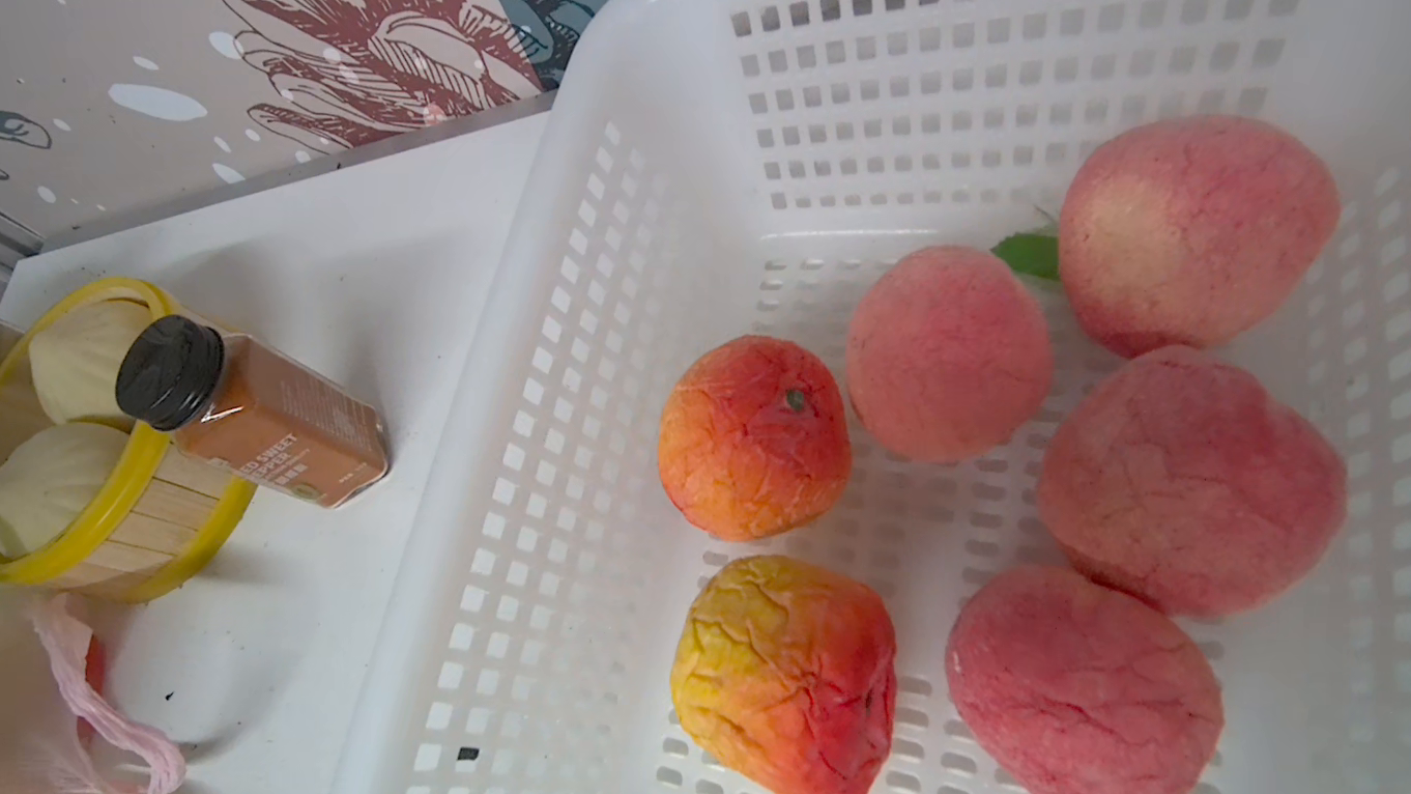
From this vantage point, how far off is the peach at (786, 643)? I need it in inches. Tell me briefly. That's 7.5 inches.
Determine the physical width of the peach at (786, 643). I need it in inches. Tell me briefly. Roughly 2.6 inches.
